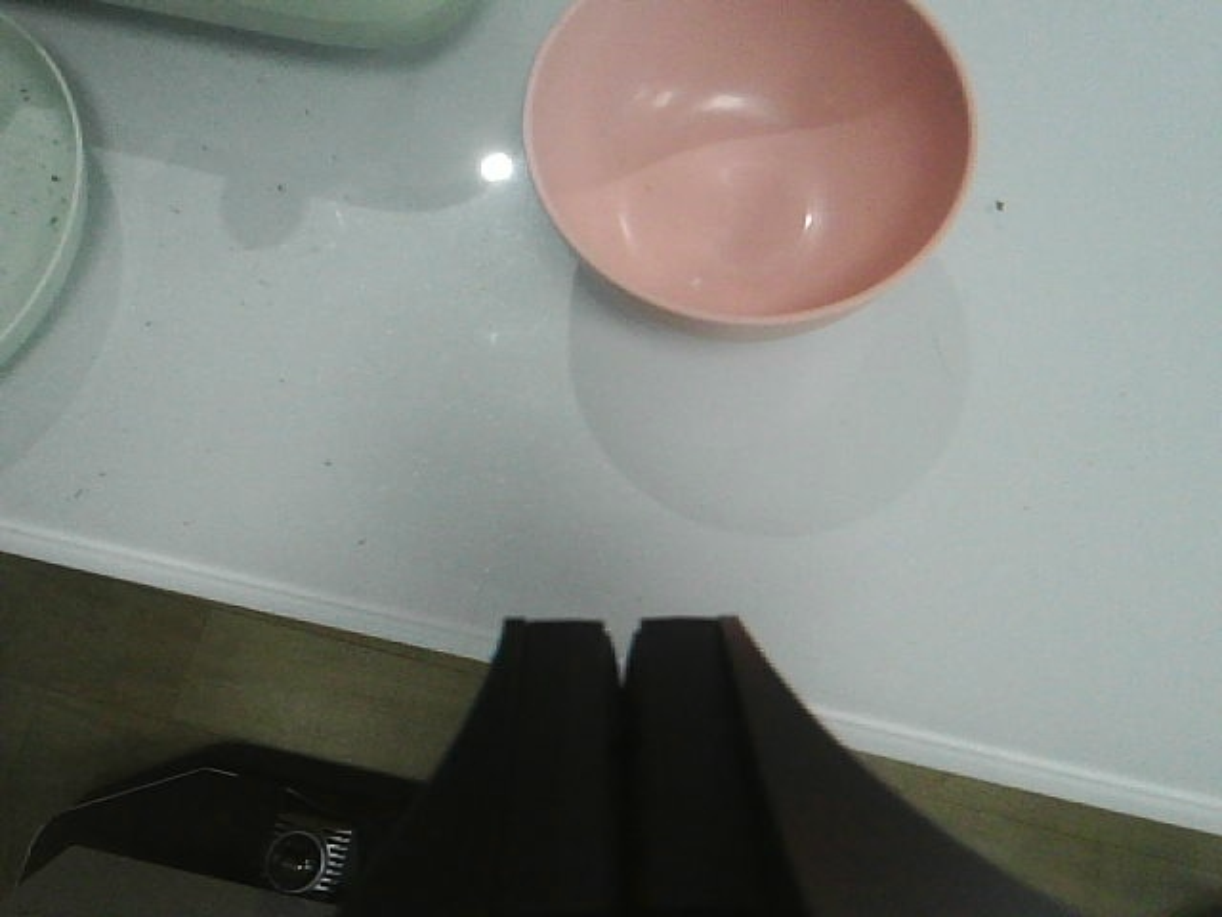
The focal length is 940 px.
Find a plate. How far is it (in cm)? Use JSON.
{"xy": [41, 123], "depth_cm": 34.3}
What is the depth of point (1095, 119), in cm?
34.8
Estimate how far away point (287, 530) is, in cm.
30.5
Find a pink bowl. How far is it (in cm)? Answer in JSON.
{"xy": [753, 161], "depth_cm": 32.6}
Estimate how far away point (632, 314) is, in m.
0.329
